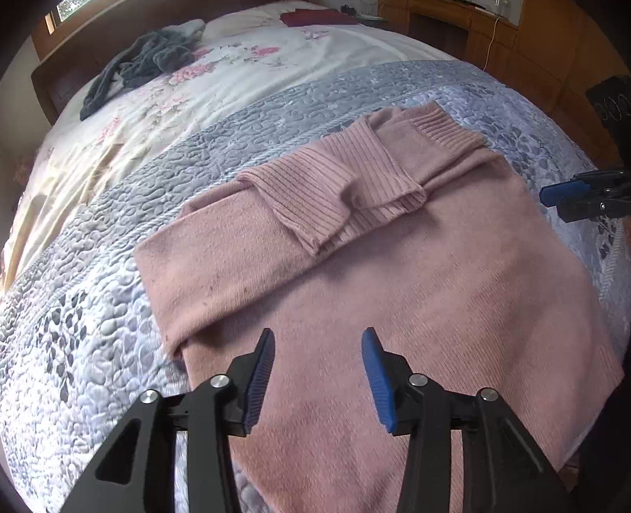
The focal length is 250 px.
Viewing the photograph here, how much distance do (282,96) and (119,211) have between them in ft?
1.17

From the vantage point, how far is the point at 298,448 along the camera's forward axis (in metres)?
0.15

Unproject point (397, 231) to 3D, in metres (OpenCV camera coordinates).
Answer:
(0.081, -0.026, 0.235)

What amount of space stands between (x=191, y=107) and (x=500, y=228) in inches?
24.18

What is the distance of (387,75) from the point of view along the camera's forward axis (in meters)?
0.40

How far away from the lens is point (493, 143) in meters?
0.28

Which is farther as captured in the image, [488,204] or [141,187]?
[141,187]

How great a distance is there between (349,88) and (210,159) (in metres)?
0.29

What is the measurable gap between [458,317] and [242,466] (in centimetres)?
21.7

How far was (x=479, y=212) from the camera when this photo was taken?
226 millimetres

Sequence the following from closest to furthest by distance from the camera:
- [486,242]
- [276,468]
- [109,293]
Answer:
[276,468], [486,242], [109,293]

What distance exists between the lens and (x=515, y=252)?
0.644 feet

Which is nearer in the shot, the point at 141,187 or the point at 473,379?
the point at 473,379

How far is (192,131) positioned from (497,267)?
1.708 feet

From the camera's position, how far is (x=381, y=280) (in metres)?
0.21

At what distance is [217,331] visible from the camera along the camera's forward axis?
20.3 cm

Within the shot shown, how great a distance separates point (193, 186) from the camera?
0.32 m

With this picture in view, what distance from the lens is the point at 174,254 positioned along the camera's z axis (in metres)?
0.24

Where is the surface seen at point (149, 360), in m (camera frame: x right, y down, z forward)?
(-0.164, 0.100, 0.186)

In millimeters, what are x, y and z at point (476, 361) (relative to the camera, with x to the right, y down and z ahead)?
(135, 86, 160)

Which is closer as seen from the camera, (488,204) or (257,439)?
(257,439)

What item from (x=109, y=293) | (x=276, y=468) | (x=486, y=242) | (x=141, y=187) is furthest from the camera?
(x=141, y=187)

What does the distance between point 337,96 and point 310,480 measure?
1.723 ft
